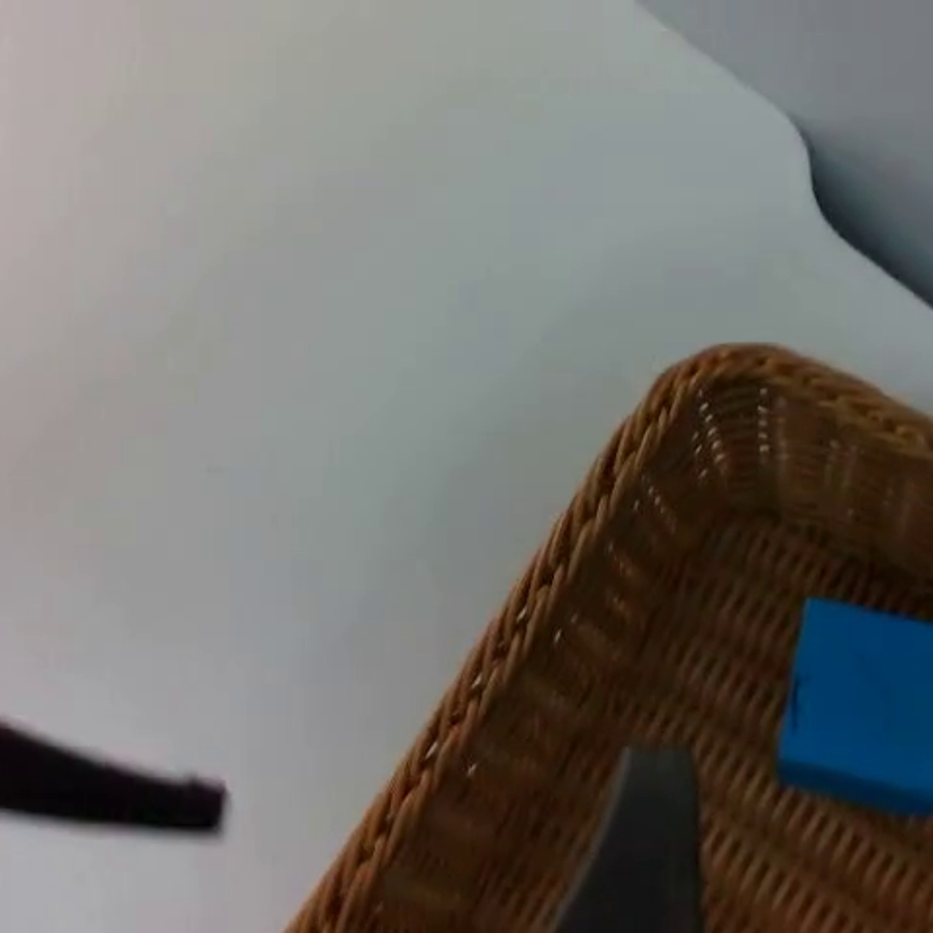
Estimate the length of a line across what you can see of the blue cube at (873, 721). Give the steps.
Real size ≈ 6.0 cm
Opposite edges: (858, 803), (894, 614)
Size in the image = √((894 - 858)² + (803 - 614)²) = 192 px
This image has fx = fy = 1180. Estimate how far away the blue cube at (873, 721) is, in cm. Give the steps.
Distance = focal length × real size / size in the image = 1180 × 6.0 / 192 = 36.9 cm
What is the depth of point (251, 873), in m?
0.407
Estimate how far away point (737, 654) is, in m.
0.407
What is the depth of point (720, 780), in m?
0.391
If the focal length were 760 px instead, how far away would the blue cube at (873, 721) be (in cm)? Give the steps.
Distance = focal length × real size / size in the image = 760 × 6.0 / 192 = 23.8 cm
